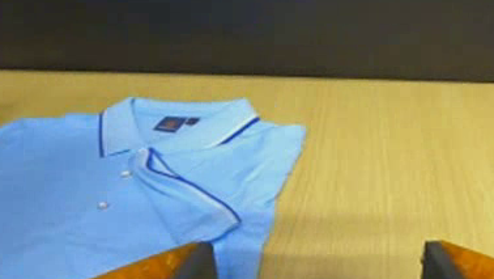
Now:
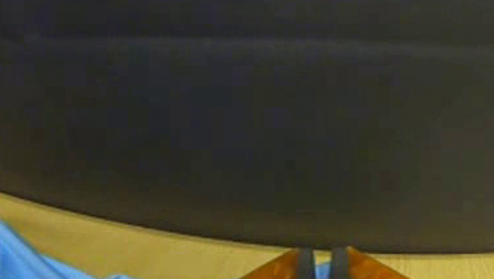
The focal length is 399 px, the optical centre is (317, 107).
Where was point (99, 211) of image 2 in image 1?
[117, 56]
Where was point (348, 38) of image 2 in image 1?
out of view
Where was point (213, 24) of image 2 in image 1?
out of view
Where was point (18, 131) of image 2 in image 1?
[62, 3]
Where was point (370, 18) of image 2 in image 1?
out of view
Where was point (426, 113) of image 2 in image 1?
out of view
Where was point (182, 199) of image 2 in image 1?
[179, 33]
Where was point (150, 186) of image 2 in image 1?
[159, 26]
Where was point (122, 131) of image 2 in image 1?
out of view
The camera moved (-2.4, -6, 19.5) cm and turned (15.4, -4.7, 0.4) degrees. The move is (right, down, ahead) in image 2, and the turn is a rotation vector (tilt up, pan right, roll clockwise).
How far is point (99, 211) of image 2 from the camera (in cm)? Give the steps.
In image 1: (117, 56)
Lens distortion: too large to triangulate
Estimated depth ≈ 34.5 cm
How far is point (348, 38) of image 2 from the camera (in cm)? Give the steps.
In image 1: out of view, so can't triangulate
Estimated depth ≈ 21.4 cm
